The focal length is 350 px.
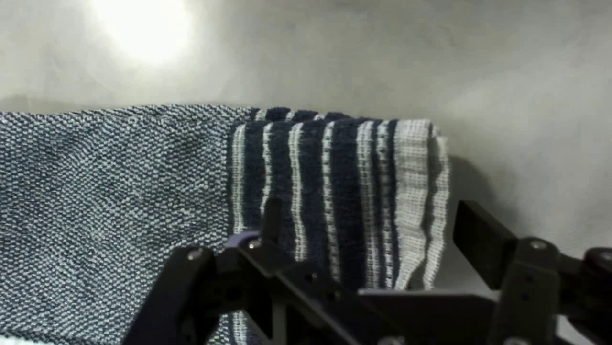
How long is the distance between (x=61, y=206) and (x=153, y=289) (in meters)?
0.17

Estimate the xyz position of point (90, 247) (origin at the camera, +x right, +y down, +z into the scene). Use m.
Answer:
(-0.132, 0.045, 0.215)

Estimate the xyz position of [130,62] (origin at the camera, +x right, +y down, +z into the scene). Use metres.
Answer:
(-0.130, -0.083, 0.260)

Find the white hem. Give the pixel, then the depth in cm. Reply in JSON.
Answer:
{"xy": [412, 182], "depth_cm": 15.8}

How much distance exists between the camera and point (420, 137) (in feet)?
0.49

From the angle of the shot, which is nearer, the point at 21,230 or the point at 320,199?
the point at 320,199

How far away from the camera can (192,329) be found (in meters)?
0.09

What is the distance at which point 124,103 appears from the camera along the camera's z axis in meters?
0.26

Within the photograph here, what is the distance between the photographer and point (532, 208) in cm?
19.4

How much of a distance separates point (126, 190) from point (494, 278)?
196 millimetres

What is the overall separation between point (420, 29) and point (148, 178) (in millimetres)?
186

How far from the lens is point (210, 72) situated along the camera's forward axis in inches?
9.63

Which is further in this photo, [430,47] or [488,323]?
[430,47]

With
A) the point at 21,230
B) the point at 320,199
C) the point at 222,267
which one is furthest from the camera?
the point at 21,230

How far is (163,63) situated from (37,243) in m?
0.14

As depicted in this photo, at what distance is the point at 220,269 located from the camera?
112 mm

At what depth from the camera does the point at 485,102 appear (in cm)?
20.3

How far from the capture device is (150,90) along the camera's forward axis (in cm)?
25.5
